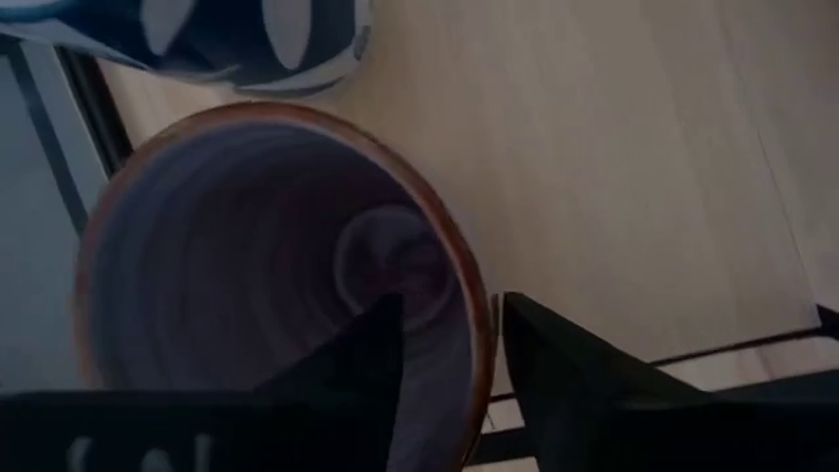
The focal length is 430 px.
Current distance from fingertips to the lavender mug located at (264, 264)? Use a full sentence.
Right now, the lavender mug located at (264, 264) is 6.2 centimetres from the gripper tips.

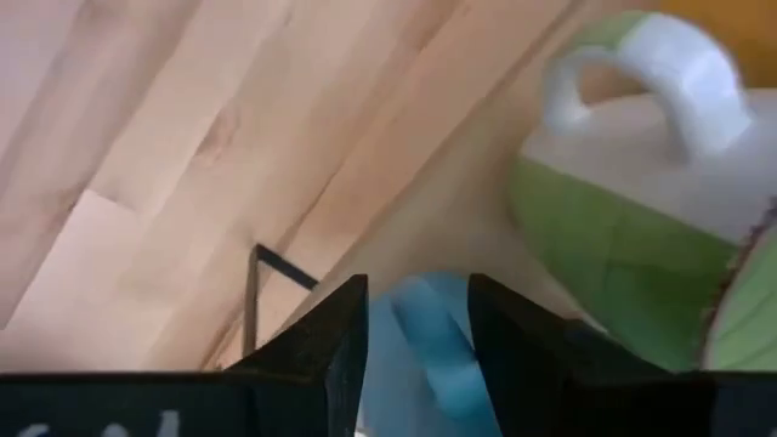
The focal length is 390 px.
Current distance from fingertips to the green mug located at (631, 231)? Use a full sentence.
Right now, the green mug located at (631, 231) is 5.6 centimetres from the gripper tips.

